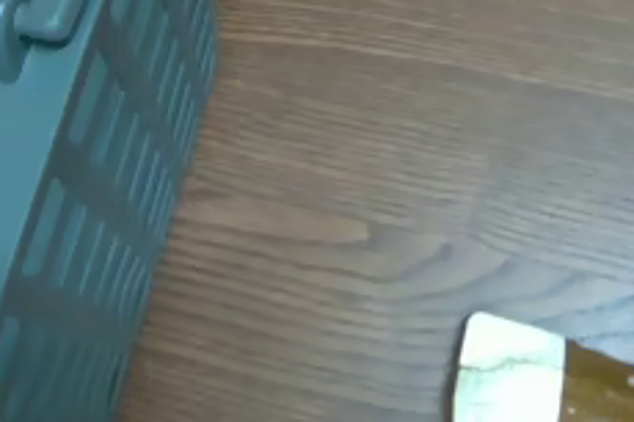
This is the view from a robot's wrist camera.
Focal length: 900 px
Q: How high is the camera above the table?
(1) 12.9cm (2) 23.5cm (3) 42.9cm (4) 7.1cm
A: (3)
